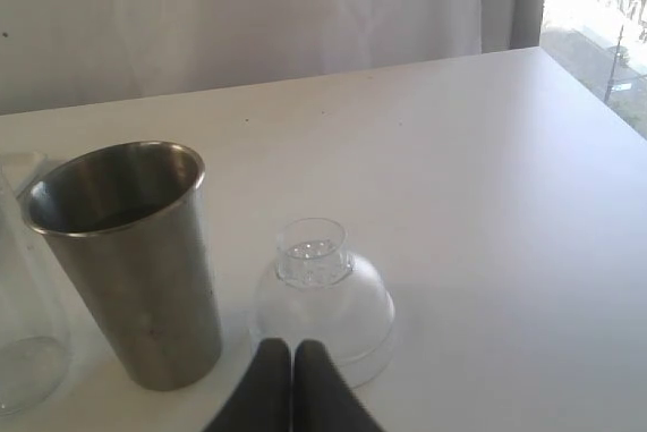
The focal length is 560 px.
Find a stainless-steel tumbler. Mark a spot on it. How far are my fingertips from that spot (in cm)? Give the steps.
Where the fingertips would meet: pixel (291, 404), depth ≈ 12.0 cm
Stainless-steel tumbler: pixel (116, 212), depth ≈ 31.9 cm
Forward = object depth − fingertip depth = 31.9 − 12.0 = 19.9 cm
Right of the fingertips ≈ -9.7 cm
Down from the fingertips ≈ -5.3 cm
Distance = √(forward² + right² + down²) = √(19.9² + (-9.7)² + (-5.3)²) = 22.8 cm
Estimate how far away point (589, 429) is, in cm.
27.9
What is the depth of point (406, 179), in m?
0.496
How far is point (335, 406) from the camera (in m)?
0.089
